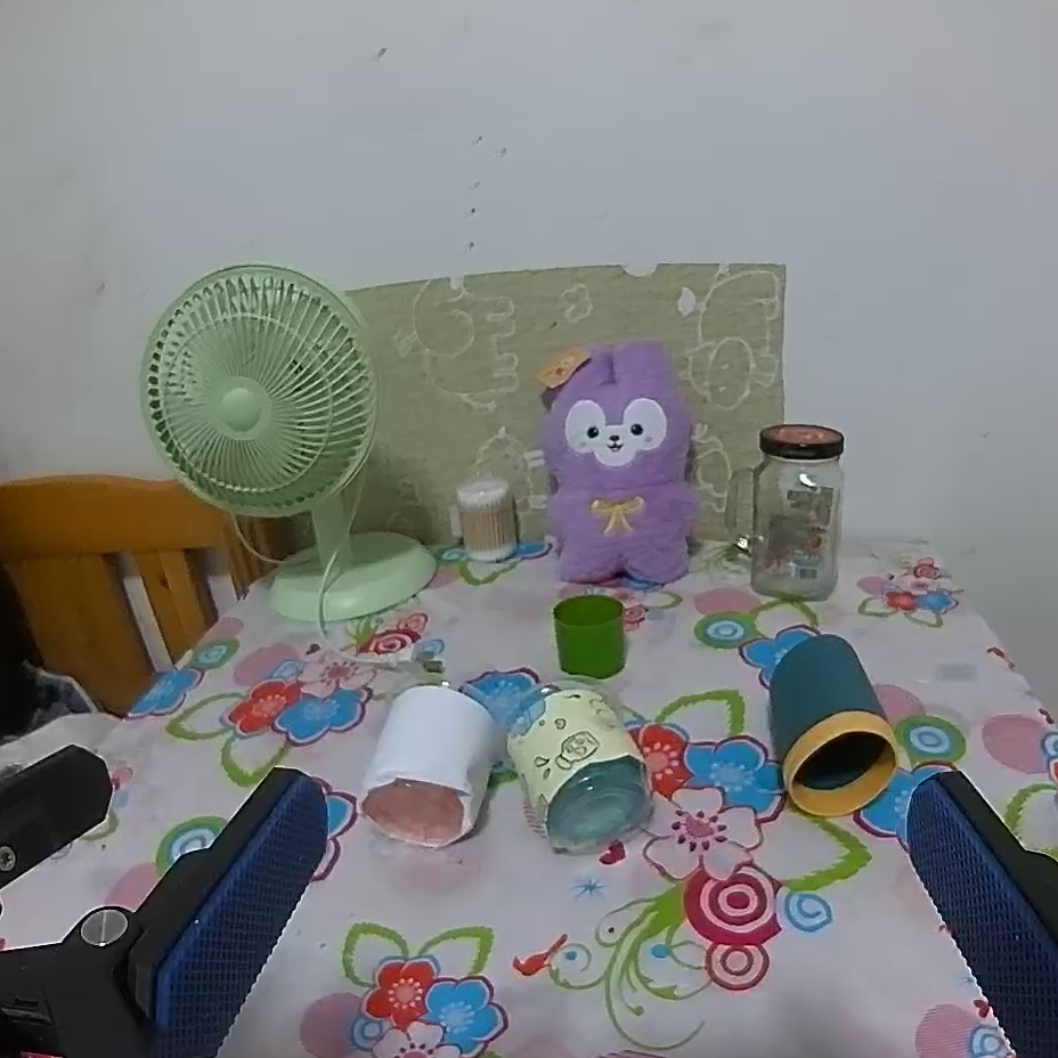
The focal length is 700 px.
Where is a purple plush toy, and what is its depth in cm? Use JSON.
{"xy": [618, 425], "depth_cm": 62.5}
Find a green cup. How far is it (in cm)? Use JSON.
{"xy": [586, 626], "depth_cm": 53.6}
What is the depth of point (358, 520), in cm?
76.5
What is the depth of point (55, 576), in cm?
78.2
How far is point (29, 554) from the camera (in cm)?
76.7
